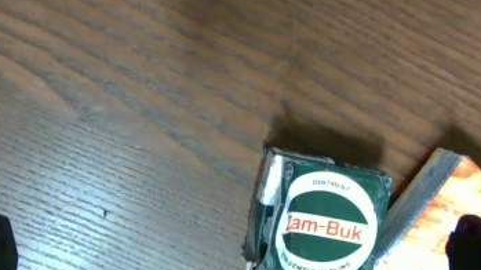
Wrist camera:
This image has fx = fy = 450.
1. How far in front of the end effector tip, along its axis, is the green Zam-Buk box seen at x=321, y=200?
97 millimetres
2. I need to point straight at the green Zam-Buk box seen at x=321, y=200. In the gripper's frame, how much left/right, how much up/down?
right 46 millimetres and down 72 millimetres
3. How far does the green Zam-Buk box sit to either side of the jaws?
right 46 millimetres
